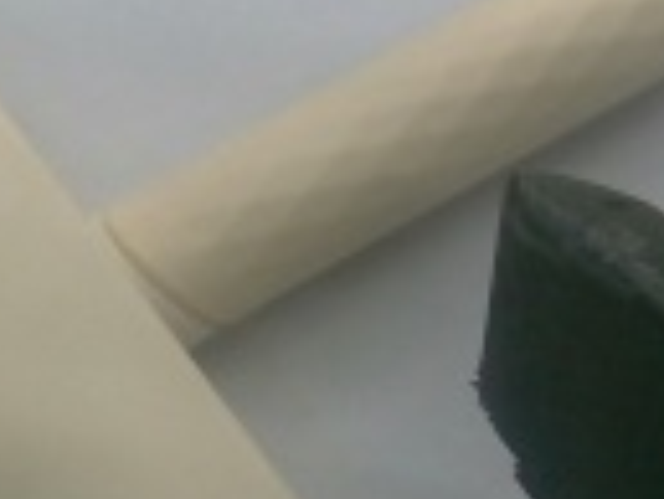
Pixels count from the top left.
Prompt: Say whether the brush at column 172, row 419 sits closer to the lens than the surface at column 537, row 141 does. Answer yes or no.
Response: Yes

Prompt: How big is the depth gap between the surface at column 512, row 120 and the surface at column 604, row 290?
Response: 6.6 centimetres.

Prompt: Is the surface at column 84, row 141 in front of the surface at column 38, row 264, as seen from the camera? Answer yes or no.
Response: No

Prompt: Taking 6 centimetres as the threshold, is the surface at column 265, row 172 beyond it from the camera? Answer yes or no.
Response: Yes

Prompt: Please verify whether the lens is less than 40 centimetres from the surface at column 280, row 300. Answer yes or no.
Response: Yes

